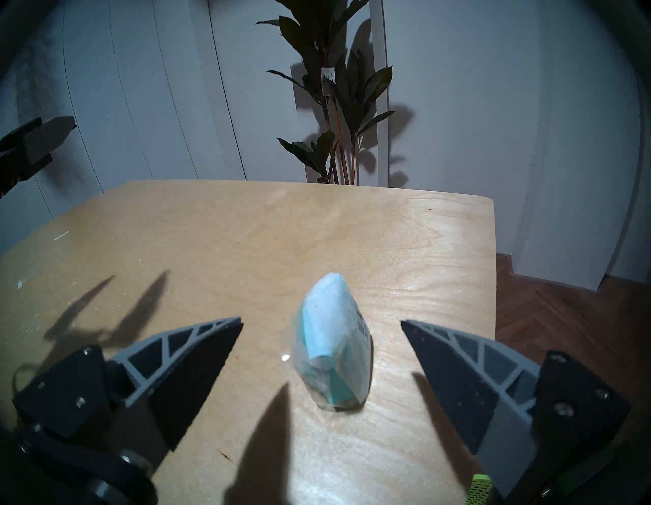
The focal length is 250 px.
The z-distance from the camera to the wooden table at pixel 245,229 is 13.7 in.
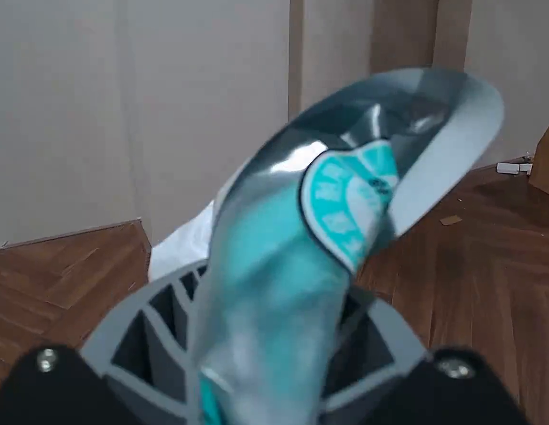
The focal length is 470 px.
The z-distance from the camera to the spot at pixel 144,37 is 48.0 in.
